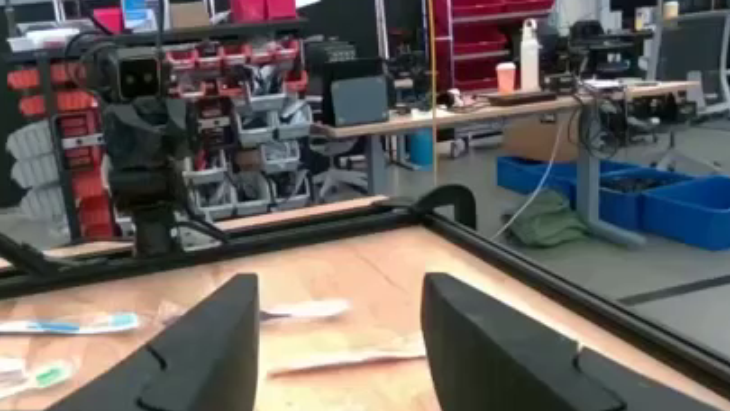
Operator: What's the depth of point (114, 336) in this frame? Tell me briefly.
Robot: 56.1 centimeters from the camera.
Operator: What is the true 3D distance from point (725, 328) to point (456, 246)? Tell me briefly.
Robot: ~187.9 centimeters
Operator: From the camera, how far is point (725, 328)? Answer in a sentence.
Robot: It's roughly 221.0 centimeters from the lens.
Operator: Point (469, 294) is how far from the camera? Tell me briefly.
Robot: Maybe 9.7 centimeters.
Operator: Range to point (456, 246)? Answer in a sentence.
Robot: I'd say 75.3 centimeters.
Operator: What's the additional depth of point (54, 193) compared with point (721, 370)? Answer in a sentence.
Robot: Point (54, 193) sits 214.0 centimeters further back.
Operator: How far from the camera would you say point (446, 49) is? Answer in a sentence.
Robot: It's 481.3 centimeters away.
